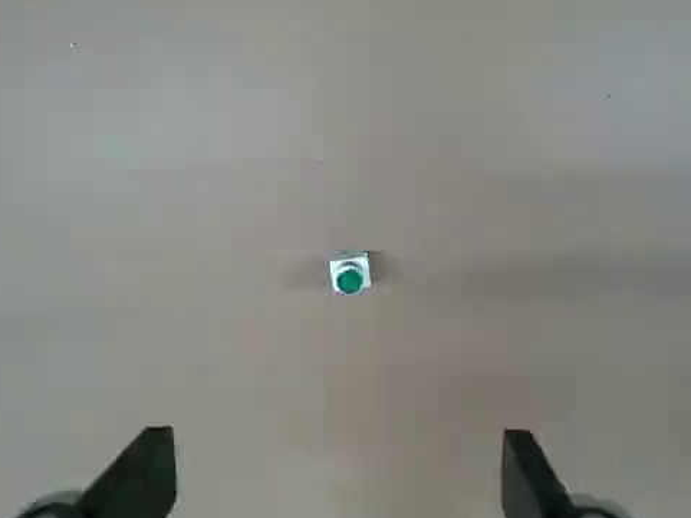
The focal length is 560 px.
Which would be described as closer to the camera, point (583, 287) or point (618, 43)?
point (618, 43)

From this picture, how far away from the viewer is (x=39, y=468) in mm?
646

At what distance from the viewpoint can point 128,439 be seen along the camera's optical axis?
0.64 meters

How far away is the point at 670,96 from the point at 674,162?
67 mm

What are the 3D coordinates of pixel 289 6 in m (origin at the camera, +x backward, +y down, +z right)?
(-0.541, -0.246, -0.054)

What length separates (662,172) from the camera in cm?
55.9

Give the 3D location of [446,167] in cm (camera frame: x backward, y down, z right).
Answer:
(-56.6, -9.4, 10.3)

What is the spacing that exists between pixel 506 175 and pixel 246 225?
0.27m

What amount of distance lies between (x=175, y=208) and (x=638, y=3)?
19.92 inches

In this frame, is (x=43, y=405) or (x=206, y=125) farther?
(x=43, y=405)

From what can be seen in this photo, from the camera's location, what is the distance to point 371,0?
53.8 cm

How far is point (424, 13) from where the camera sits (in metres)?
0.54

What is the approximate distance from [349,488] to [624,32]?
0.57 m

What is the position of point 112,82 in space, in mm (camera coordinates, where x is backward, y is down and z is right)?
(-561, -176, -231)

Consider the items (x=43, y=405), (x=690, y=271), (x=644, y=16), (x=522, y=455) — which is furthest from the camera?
(x=43, y=405)

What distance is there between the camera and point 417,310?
0.60m

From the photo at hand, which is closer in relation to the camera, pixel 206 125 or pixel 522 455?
pixel 522 455

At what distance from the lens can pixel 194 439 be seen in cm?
63.3

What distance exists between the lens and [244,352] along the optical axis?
24.05 inches

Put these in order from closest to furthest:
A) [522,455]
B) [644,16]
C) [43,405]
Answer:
[522,455], [644,16], [43,405]

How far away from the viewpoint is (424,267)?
58.7 cm

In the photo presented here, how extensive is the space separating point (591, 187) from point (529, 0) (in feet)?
0.64

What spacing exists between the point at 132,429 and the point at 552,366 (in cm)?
47.2
